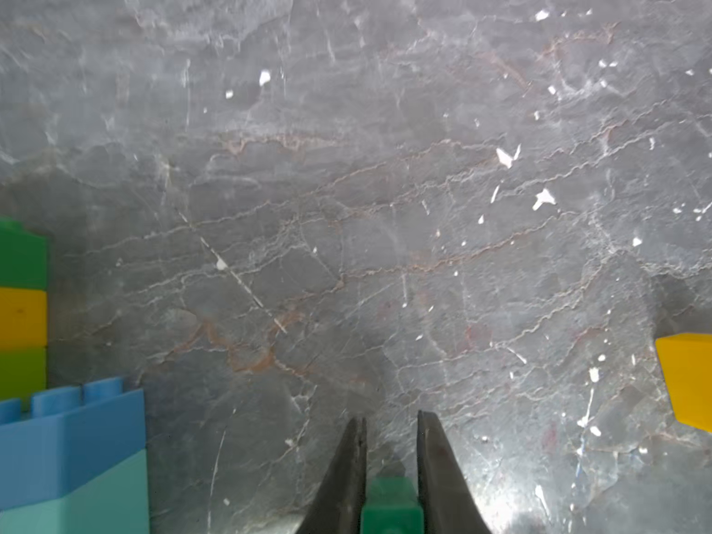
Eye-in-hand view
Seen from the wrist camera, the light blue brick at (83, 505) is offset from the fingertips by 0.084 m left.
For the arm to point straight at the light blue brick at (83, 505), its up/down shift in the gripper's own frame is 0.005 m down.
Straight-line range from the fingertips to the dark green brick at (390, 520): 0.030 m.
